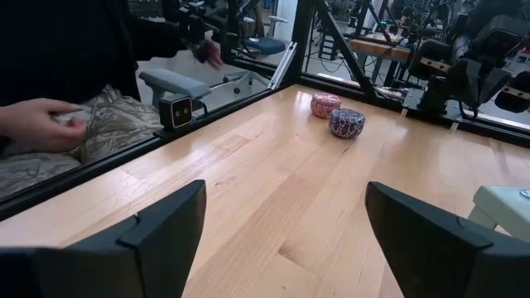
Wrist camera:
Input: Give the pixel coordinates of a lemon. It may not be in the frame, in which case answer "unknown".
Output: unknown
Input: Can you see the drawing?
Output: no
